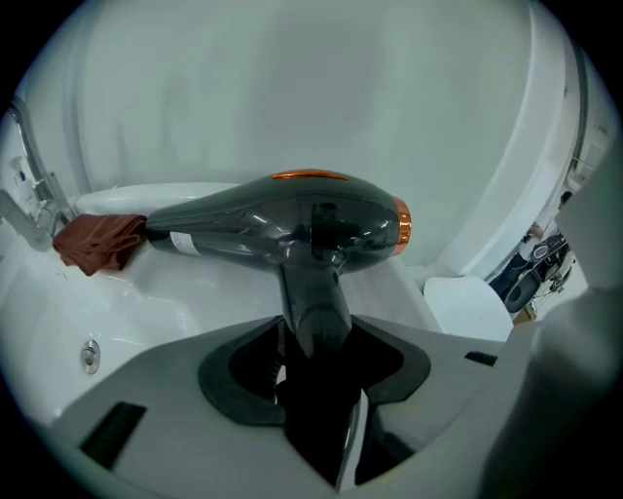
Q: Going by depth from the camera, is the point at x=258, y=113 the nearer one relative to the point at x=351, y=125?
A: Yes
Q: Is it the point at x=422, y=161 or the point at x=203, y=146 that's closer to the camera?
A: The point at x=203, y=146
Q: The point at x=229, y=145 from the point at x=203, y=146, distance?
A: Roughly 5.4 cm
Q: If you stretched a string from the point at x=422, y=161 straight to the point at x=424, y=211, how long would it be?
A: Roughly 20.6 cm
